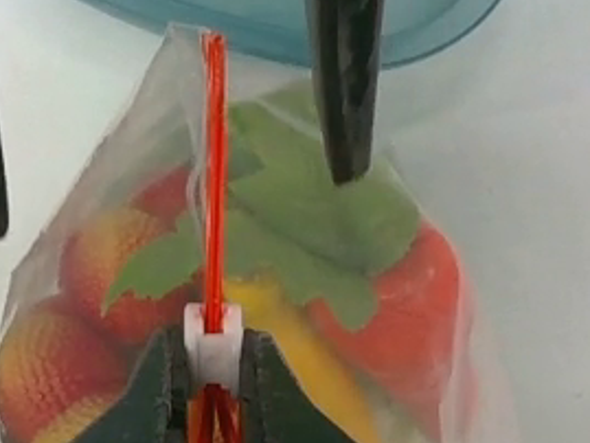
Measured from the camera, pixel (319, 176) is 21.4 cm away.
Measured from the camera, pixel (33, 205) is 39.2 cm away.
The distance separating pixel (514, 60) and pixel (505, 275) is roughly 10.8 cm.
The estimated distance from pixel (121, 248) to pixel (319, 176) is 5.2 cm.
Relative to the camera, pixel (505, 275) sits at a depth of 41.2 cm.
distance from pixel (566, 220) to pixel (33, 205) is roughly 25.1 cm
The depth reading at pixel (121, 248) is 19.7 cm.
